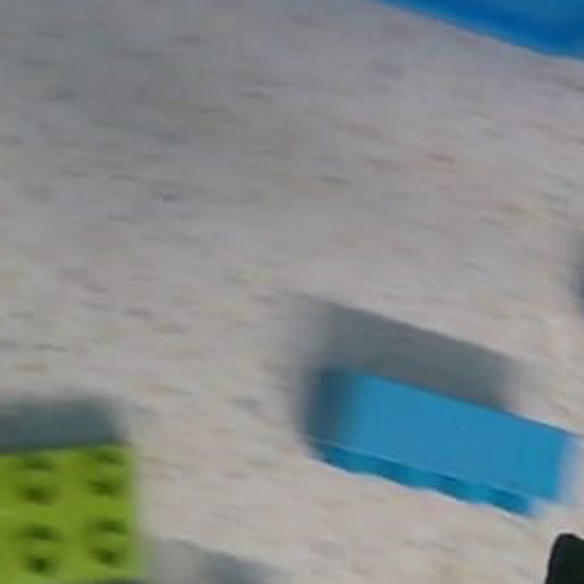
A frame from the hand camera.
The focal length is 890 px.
Q: Length of the blue lego at <440, 438> (longest side), in inches?
A: That's around 2.8 inches.
Q: The green lego at <3, 518> to the blue lego at <440, 438>, how far, in inches?
A: About 4.2 inches apart.
